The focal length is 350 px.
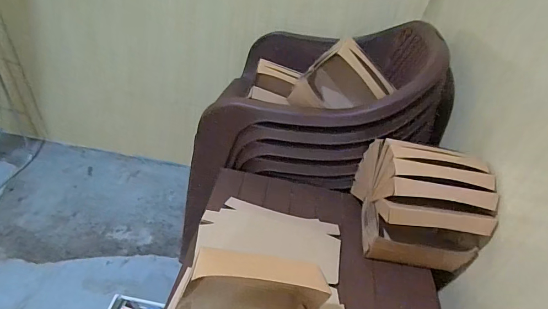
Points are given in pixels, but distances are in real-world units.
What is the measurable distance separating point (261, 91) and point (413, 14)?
637mm

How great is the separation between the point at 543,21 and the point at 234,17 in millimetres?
964

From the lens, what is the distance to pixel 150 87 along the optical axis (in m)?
1.57

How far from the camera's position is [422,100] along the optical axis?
75.7 centimetres

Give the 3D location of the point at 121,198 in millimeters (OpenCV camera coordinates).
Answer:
(-629, 180, 1459)

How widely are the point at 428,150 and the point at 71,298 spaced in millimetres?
1115

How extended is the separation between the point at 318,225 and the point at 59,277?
0.95 meters

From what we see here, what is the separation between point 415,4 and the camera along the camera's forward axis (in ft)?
3.77

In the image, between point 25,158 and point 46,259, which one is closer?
point 46,259

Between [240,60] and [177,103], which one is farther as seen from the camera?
[177,103]

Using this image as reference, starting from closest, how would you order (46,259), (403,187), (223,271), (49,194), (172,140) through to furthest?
1. (223,271)
2. (403,187)
3. (46,259)
4. (49,194)
5. (172,140)

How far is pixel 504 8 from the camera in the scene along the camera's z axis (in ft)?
2.38

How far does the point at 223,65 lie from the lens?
1.40m

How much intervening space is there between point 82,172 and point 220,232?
1159mm

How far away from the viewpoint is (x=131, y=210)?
56.02 inches

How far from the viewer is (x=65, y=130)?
166.3cm

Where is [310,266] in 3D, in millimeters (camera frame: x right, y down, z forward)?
(49, 149, 474)

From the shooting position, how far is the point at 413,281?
630 mm

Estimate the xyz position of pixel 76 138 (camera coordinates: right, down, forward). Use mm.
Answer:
(-928, -77, 1670)

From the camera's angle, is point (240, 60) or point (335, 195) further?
point (240, 60)

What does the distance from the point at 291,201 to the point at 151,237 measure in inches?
32.38

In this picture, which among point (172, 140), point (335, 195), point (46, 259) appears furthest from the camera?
point (172, 140)

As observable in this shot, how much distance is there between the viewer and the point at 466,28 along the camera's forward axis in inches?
34.12
